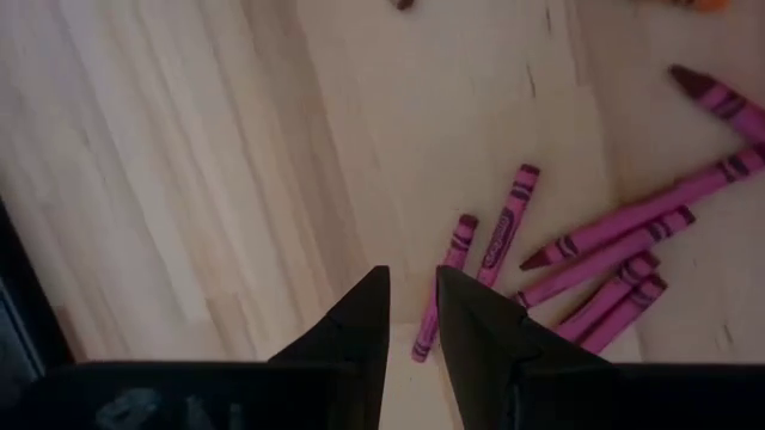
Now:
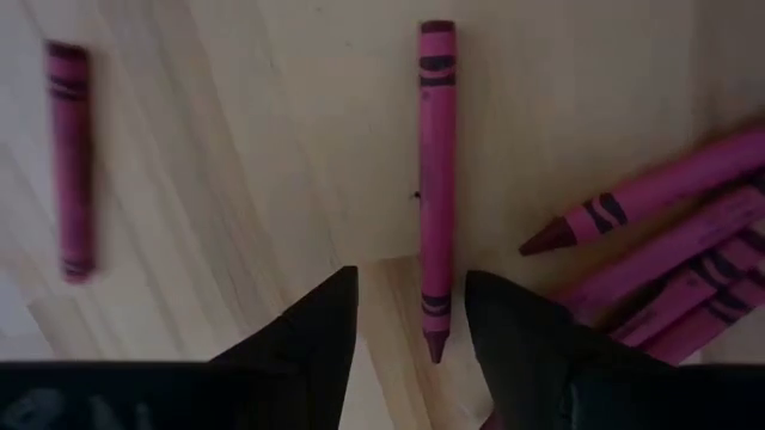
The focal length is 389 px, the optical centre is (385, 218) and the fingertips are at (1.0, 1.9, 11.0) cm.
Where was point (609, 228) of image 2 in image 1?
[568, 255]
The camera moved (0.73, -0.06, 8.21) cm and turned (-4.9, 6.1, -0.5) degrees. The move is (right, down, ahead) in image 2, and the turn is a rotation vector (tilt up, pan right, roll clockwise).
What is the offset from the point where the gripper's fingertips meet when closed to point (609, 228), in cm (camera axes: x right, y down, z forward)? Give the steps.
Match in image 1: (568, 255)
Lens distortion: small
Corrected for the turn = (568, 255) rotated by (4.9, -6.1, 0.5) degrees = (519, 222)
Parallax in x = 519 − 609 = -90 px
Pixels from centre = 519 − 385 = 134 px
Depth = (focal length × move right − pixels from centre × move ahead) / parallax = (389 × 0.73 − 134 × 8.21) / (-90) = (283.97 − 1100.14) / (-90) = -816.17 / (-90) = 9.1 cm
Right of the camera = (x − centre x) × depth / focal length = (609 − 385) × 9.1 / 389 = 5.2 cm
Down from the camera = (y − centre y) × depth / focal length = (228 − 218) × 9.1 / 389 = 0.2 cm
Offset = (right, down, depth) − fingertips = (5.2, 0.2, 9.1) − (1.0, 1.9, 11.0) = (4.2, -1.7, -1.9) cm
Between the fingers? no
